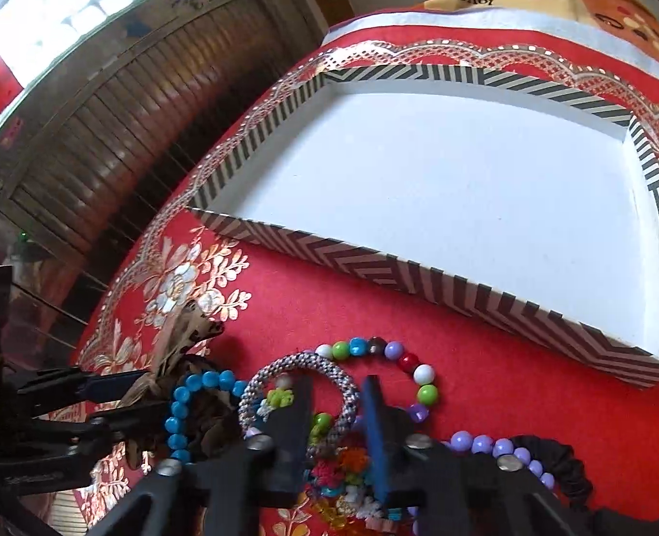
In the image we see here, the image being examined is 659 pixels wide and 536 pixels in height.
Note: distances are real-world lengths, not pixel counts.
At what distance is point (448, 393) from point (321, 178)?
181 millimetres

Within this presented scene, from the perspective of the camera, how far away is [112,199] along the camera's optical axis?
1.253 feet

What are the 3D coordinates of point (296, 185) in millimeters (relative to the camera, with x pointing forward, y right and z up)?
(239, -27, 69)

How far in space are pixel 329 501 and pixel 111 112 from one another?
0.546 meters

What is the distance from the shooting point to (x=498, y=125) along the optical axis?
0.201m

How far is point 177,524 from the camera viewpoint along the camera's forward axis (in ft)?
0.141

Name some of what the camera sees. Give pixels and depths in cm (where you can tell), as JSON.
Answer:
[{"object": "black scrunchie", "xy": [561, 469], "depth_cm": 7.1}, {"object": "wooden shuttered wall", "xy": [111, 126], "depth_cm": 33.9}, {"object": "silver woven bangle", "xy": [348, 402]}, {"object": "multicolour bead bracelet", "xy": [397, 358]}]

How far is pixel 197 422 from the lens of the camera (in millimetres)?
133

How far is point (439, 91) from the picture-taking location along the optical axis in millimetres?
247

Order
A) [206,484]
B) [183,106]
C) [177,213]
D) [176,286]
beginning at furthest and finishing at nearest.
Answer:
[183,106], [177,213], [176,286], [206,484]

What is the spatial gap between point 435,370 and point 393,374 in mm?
20

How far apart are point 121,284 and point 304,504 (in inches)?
12.26

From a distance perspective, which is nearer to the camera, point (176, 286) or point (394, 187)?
point (394, 187)

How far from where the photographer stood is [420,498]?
5.5 cm

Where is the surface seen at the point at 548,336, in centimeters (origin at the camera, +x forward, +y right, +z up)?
(10.0, 9.3, -2.6)

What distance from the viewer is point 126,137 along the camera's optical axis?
14.47 inches

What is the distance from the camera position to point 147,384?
151 mm

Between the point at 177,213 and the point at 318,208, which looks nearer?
the point at 318,208
